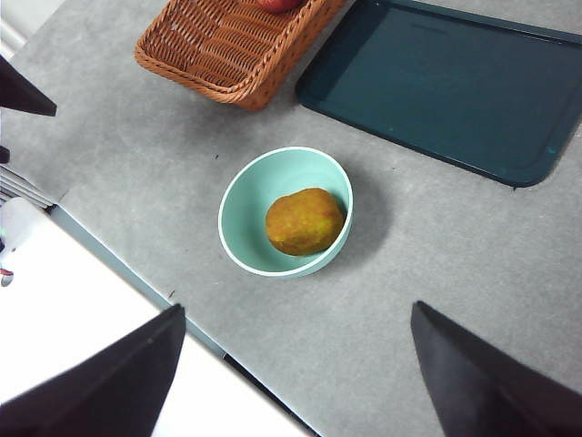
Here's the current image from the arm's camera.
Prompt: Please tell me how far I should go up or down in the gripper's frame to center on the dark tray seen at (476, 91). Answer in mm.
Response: The up/down move of the end effector in its own frame that lines it up with the dark tray seen at (476, 91) is 42 mm up.

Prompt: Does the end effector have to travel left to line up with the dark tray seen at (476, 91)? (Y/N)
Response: N

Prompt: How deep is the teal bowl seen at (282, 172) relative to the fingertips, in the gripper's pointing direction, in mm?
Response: 277 mm in the pointing direction.

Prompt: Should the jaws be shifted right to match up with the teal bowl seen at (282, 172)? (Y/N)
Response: N

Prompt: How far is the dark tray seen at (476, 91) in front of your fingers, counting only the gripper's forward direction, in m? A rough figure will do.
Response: 0.30 m or so.

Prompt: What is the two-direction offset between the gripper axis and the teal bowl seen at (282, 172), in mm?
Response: Move the gripper 16 mm left and 30 mm down.

